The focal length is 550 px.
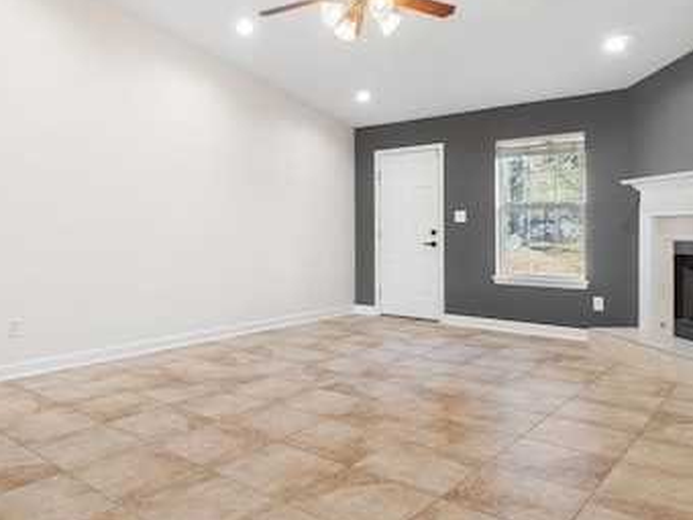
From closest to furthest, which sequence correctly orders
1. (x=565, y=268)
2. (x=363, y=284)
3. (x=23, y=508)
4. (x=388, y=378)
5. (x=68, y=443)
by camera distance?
(x=23, y=508), (x=68, y=443), (x=388, y=378), (x=565, y=268), (x=363, y=284)

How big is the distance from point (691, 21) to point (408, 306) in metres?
4.18

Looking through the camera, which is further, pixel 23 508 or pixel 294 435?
pixel 294 435

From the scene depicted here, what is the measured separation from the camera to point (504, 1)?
4190 mm

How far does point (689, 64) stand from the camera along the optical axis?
4.93 m

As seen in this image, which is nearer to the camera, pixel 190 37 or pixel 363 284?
pixel 190 37

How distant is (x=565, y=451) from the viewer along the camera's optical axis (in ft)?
10.1

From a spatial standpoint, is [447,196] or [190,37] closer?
[190,37]

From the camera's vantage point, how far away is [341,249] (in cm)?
750

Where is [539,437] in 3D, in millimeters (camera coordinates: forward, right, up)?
(3267, 1041, -972)

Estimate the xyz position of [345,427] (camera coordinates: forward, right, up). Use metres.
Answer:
(3.31, -0.03, -0.97)

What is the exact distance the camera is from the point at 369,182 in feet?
24.8

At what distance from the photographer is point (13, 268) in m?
4.04

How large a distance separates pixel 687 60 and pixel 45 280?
568cm

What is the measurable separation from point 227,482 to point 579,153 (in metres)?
5.14

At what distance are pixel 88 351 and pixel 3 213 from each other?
53.4 inches

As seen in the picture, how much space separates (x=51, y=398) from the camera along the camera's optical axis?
12.0 ft

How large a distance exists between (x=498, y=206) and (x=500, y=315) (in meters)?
1.24

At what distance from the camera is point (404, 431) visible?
10.8ft

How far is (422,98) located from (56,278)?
4.33 m

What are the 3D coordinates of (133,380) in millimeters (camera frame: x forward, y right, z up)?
(4138, -1652, -918)

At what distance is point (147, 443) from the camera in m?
2.95

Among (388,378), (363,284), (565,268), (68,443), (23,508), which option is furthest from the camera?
(363,284)
